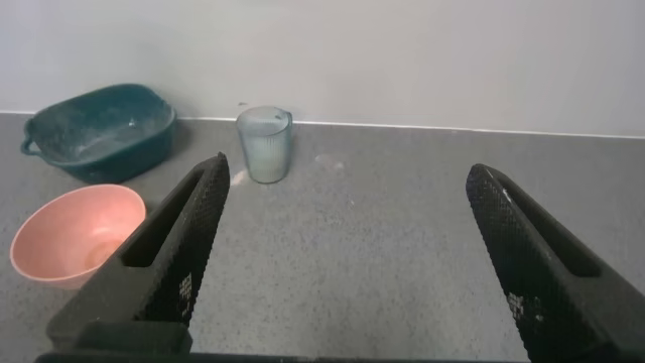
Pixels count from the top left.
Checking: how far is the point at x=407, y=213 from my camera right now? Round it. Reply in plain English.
The estimated depth of the point at x=407, y=213 from the camera is 0.53 meters.
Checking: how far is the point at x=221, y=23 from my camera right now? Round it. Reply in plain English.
The estimated depth of the point at x=221, y=23 from the camera is 0.57 meters.
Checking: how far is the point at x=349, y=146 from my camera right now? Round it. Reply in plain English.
The estimated depth of the point at x=349, y=146 from the camera is 0.65 meters.
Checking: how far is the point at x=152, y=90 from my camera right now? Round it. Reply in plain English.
The estimated depth of the point at x=152, y=90 from the camera is 0.65 meters.
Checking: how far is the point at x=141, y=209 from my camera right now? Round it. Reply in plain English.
The estimated depth of the point at x=141, y=209 from the camera is 0.43 meters.
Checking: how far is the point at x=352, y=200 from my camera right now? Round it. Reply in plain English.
The estimated depth of the point at x=352, y=200 from the camera is 0.55 meters.
